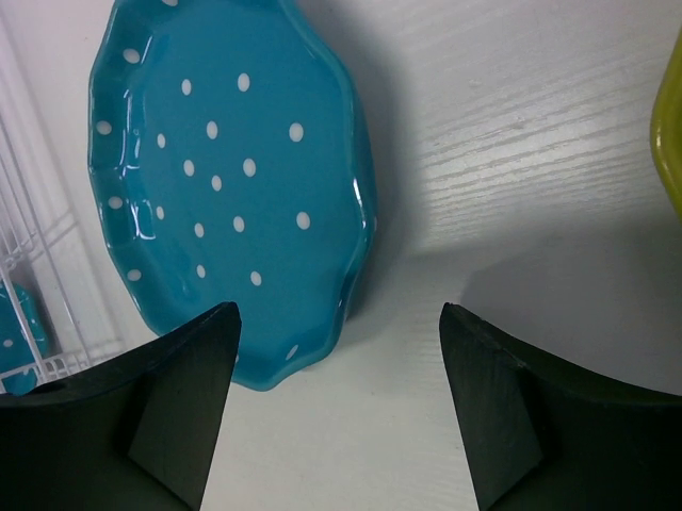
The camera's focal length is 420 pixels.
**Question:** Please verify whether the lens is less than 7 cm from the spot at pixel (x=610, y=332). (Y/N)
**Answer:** N

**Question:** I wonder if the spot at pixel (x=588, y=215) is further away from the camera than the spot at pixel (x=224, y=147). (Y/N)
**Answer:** N

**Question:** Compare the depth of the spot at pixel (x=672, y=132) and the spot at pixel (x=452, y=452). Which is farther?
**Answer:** The spot at pixel (x=452, y=452)

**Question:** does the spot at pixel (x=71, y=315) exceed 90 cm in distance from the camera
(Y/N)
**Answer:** N

